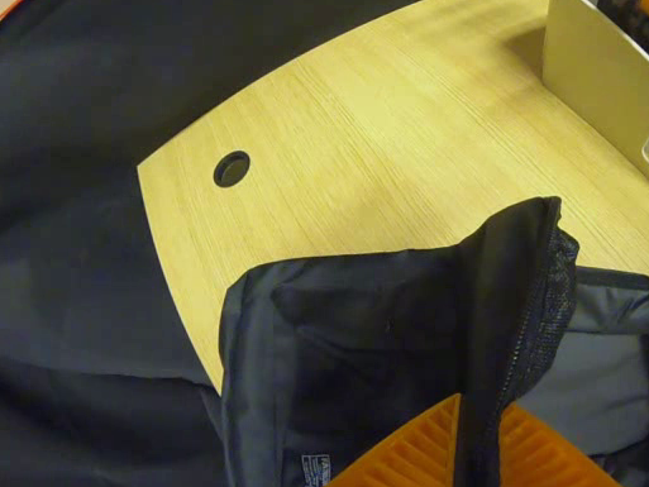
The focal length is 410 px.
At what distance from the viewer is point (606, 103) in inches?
12.79

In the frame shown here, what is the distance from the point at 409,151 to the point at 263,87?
30.1 centimetres

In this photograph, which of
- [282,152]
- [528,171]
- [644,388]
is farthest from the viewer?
[282,152]

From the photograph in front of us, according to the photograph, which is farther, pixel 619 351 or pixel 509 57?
pixel 509 57

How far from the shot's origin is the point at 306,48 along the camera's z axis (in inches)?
23.77

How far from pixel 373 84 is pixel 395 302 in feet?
1.167

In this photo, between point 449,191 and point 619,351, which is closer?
point 619,351

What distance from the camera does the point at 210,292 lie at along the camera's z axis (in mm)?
494

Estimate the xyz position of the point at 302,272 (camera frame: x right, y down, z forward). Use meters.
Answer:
(-0.022, 0.031, 0.392)

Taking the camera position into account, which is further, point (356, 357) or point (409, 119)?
point (409, 119)

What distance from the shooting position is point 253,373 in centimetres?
34.5

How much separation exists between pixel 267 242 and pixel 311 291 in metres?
0.134

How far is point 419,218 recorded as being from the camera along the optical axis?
1.379ft

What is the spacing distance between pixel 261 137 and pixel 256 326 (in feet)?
1.062

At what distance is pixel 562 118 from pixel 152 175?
2.045ft

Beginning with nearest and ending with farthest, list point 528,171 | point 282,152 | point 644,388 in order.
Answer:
point 644,388, point 528,171, point 282,152

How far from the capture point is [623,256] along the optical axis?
318 millimetres

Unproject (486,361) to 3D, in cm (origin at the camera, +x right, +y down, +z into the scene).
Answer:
(5.2, 4.6, 12.3)

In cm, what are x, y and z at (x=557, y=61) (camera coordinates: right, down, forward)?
(24.5, -24.4, 36.2)

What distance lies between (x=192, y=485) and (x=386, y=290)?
0.484 metres

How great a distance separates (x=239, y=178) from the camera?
1.799 ft

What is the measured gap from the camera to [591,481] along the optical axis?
6.7 cm

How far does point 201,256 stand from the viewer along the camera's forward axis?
20.59 inches
